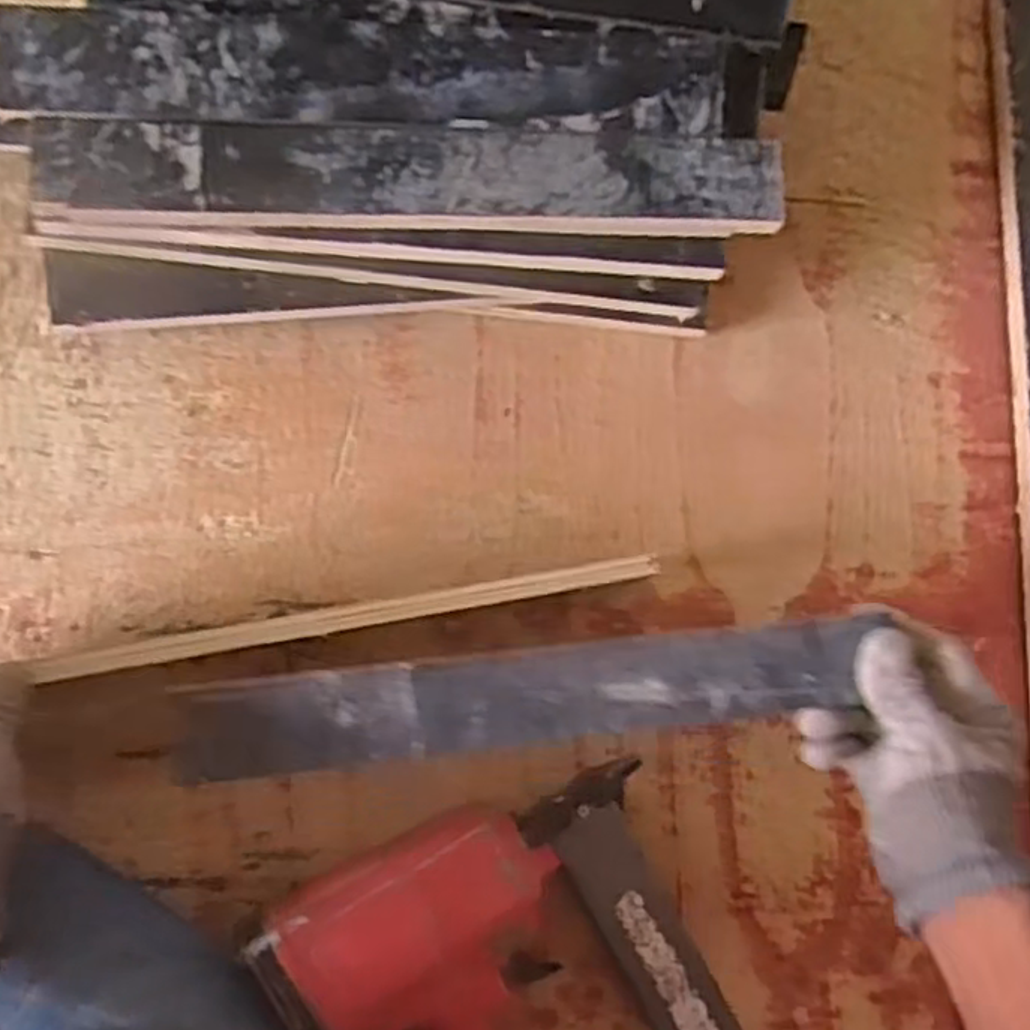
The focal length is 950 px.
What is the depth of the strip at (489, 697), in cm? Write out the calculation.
Endpoints: (172, 738), (856, 656)
Real size ≈ 34.7 cm
Size in the image = √((856 − 172)² + (738 − 656)²) = 689 px
Depth = focal length × real size ÷ size in the image = 950 × 34.7 ÷ 689 = 47.8 cm
